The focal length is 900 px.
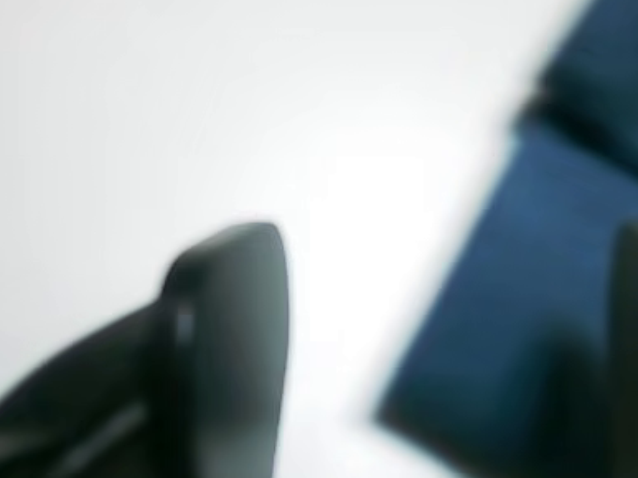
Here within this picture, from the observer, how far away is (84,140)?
151 mm

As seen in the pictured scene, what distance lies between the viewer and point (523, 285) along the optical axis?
0.471ft

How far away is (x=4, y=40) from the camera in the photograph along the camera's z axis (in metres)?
0.16

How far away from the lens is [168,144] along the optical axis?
152 mm

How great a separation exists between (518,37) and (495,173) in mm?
29

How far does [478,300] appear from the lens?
143mm

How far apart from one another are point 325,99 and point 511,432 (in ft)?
0.21

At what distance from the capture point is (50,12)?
0.16 meters

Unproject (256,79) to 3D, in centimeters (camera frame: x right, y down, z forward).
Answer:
(-0.9, -2.6, 15.8)

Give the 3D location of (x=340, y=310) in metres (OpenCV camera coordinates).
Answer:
(0.004, 0.012, 0.144)

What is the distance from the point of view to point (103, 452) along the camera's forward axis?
0.08m

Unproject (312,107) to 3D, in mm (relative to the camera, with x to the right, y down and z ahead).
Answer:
(0, -22, 157)

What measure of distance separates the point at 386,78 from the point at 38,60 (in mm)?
56

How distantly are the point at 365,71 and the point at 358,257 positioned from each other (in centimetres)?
3.4

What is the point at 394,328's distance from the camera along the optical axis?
142mm

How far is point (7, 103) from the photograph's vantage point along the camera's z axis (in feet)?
0.50

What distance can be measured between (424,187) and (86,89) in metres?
0.06
